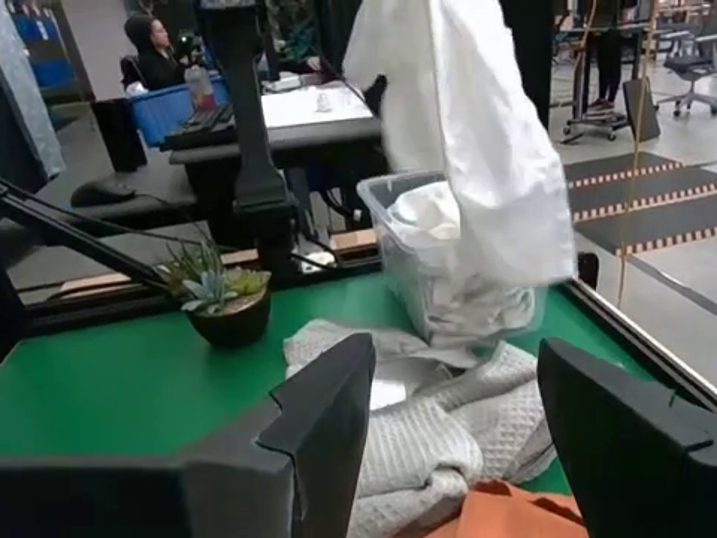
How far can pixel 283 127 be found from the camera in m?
1.092

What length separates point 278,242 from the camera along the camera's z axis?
28.87 inches

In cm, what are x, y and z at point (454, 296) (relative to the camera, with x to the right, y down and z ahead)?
(10.3, 2.9, 50.6)

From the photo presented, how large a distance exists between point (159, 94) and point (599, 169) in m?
3.266

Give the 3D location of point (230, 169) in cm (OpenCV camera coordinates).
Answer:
(-24.3, -19.3, 96.8)

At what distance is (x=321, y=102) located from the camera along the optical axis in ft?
4.006

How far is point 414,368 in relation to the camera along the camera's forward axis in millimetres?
480

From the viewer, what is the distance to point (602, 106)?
191.03 inches

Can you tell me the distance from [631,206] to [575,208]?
0.371 meters

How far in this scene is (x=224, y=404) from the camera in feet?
1.742

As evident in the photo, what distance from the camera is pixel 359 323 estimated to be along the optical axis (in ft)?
2.081

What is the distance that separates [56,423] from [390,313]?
390 mm

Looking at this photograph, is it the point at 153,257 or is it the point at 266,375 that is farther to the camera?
the point at 153,257

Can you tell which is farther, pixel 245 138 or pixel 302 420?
pixel 245 138

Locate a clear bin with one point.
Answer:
[448,284]

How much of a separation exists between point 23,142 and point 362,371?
4.560 metres

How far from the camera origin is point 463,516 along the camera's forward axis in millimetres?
286

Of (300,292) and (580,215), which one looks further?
(580,215)
